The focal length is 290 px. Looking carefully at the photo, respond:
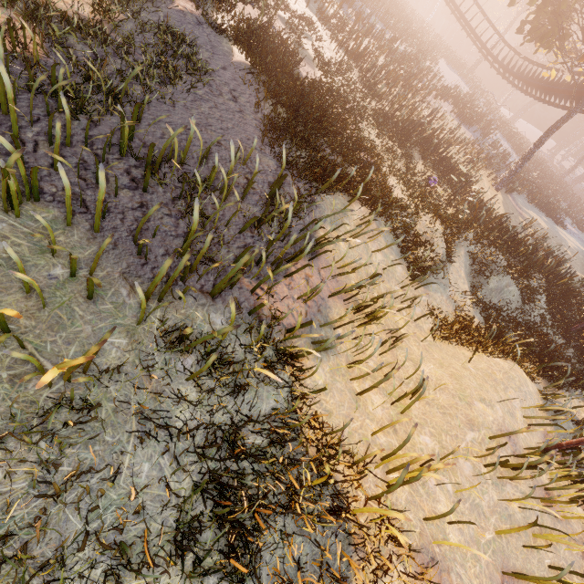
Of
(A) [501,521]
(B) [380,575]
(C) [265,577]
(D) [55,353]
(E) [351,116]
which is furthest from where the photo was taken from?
(E) [351,116]

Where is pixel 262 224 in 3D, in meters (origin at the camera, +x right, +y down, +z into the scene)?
(-0.62, -1.39, 6.07)

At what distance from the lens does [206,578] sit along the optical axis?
3320 mm

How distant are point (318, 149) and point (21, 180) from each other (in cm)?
751

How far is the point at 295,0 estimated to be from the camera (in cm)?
1616

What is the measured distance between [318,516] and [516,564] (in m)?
4.57

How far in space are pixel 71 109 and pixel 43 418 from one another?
494 centimetres

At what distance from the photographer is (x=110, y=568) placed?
2.63 metres

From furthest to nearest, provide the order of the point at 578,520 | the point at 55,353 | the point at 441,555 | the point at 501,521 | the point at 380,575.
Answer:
the point at 578,520 → the point at 501,521 → the point at 441,555 → the point at 380,575 → the point at 55,353

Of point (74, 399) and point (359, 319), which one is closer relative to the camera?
point (74, 399)

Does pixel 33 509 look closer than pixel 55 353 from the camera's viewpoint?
Yes

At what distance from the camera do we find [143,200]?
197 inches

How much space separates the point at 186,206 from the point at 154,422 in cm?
364

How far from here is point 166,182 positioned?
546 cm

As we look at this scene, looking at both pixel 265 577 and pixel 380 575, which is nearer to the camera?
pixel 265 577

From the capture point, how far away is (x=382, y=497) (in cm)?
484

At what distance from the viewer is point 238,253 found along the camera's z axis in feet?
18.3

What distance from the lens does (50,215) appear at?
404 cm

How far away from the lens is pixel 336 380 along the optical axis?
6000 millimetres

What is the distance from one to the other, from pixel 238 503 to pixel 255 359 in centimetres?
187

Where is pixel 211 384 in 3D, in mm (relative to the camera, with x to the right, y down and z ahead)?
(-1146, 1315, 4145)

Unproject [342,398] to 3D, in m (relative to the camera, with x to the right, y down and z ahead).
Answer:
(1.02, 2.14, 5.88)

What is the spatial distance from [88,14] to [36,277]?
7002mm
